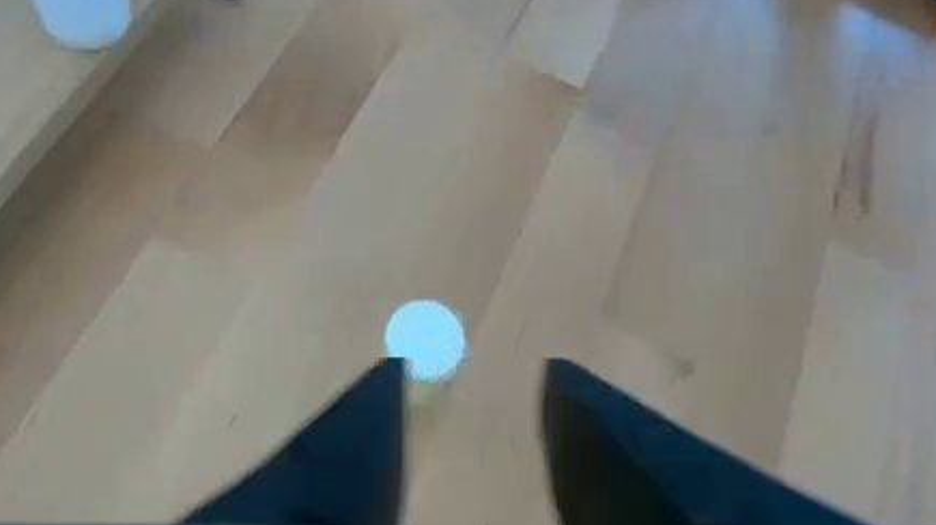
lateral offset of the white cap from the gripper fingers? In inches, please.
Left by 0.3 inches
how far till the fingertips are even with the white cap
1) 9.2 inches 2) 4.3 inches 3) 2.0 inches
2
